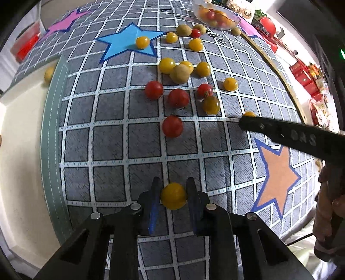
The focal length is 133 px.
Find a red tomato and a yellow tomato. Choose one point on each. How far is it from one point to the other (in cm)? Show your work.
Red tomato: pixel (172, 126), depth ≈ 12.6 cm
Yellow tomato: pixel (173, 196), depth ≈ 11.0 cm
Difference across the image ≈ 6.2 cm
Depth difference = 12.6 - 11.0 = 1.6 cm
Distance = sqrt(difference across the image^2 + depth difference^2) = sqrt(6.2^2 + 1.6^2) = 6.4 cm
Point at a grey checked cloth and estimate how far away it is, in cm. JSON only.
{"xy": [112, 151], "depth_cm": 12.6}
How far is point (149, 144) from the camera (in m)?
0.135
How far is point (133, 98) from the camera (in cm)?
14.1
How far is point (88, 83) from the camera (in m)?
0.133
